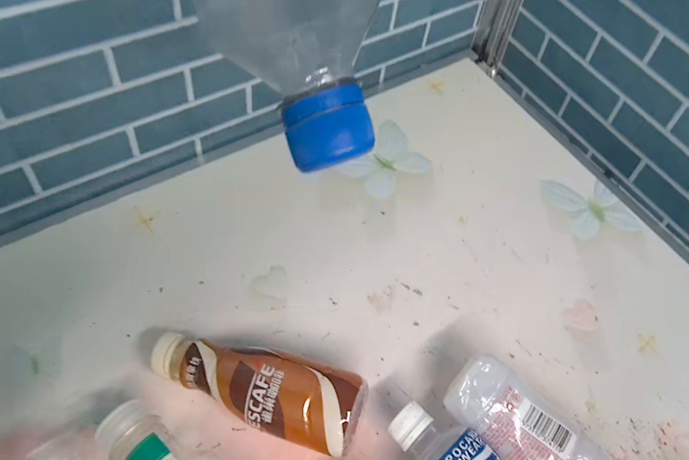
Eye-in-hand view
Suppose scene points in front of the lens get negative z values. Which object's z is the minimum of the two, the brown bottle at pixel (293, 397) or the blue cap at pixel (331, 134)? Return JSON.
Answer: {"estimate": "the brown bottle"}
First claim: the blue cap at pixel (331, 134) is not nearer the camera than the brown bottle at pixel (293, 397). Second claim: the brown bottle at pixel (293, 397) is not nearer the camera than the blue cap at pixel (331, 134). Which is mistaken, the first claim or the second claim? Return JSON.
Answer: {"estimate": "the first claim"}
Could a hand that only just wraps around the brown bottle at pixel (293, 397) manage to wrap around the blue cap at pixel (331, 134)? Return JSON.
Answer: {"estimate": "yes"}
